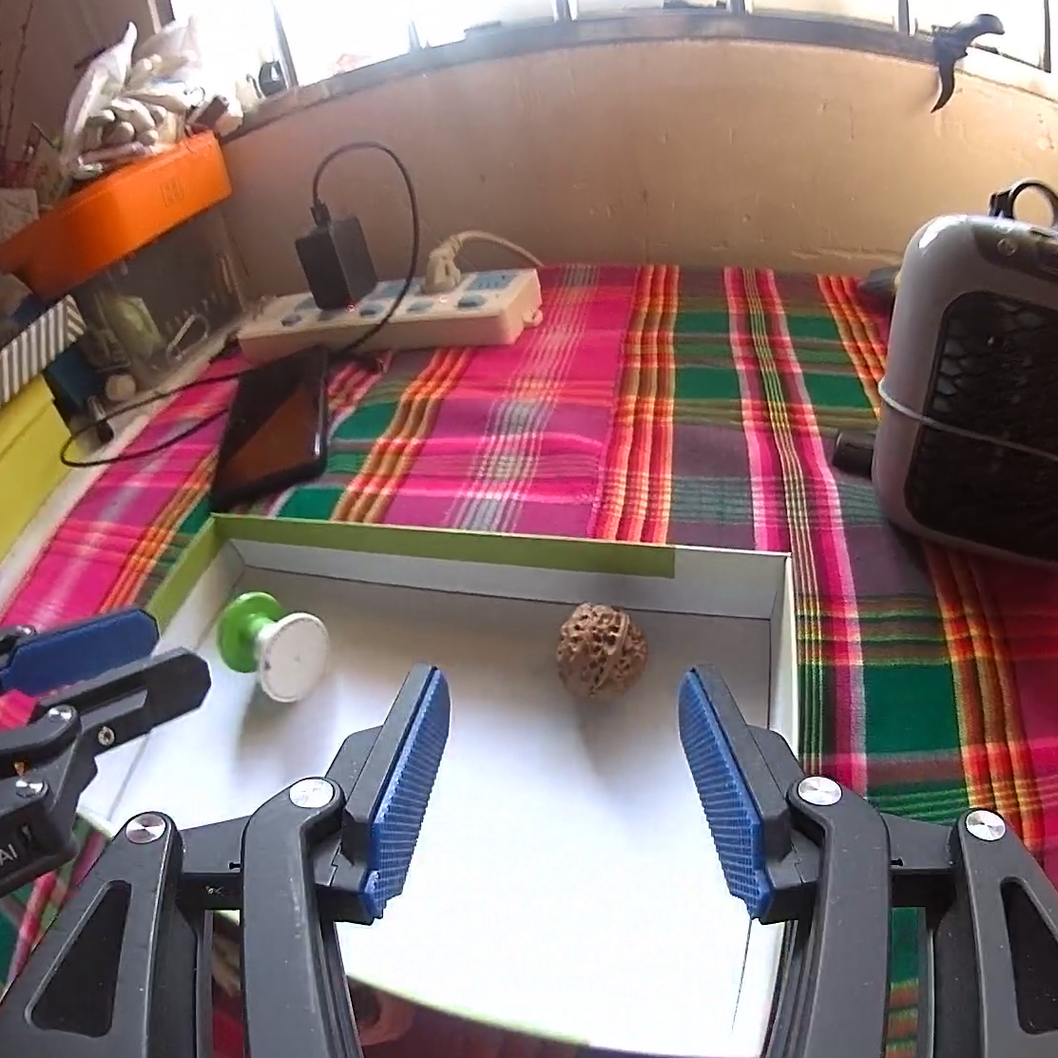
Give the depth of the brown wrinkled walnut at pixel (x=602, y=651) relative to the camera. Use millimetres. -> 175mm.
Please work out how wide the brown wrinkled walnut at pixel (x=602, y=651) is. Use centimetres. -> 3cm.
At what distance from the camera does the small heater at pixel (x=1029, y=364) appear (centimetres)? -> 14cm.
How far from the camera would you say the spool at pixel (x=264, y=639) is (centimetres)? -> 19cm.
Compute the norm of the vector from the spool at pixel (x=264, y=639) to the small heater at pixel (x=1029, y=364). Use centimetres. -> 28cm.
